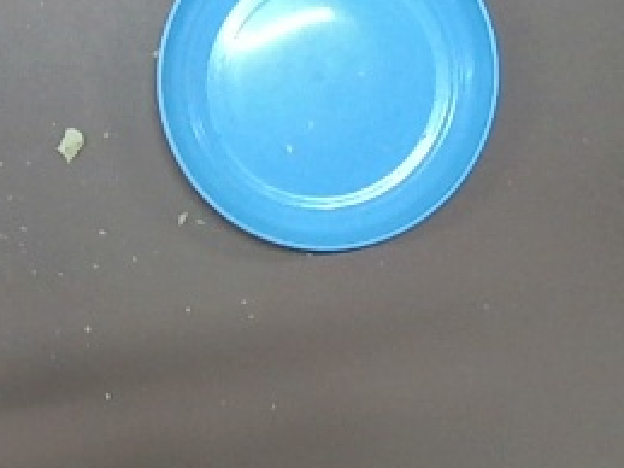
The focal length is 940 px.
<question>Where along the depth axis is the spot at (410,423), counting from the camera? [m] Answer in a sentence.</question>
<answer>In camera coordinates, the spot at (410,423) has a depth of 0.604 meters.</answer>
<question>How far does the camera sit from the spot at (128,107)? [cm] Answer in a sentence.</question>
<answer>The range from the camera to the spot at (128,107) is 55.3 centimeters.</answer>
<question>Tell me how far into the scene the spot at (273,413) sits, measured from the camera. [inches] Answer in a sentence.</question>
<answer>The distance between the lens and the spot at (273,413) is 23.2 inches.</answer>
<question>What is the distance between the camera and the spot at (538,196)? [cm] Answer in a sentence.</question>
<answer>The spot at (538,196) lies at roughly 60.2 centimeters from the camera.</answer>
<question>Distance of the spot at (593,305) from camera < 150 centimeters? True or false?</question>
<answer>True</answer>
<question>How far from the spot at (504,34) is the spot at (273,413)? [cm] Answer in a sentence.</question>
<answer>Taking depth into account, the spot at (273,413) and the spot at (504,34) are 27.2 centimeters apart.</answer>
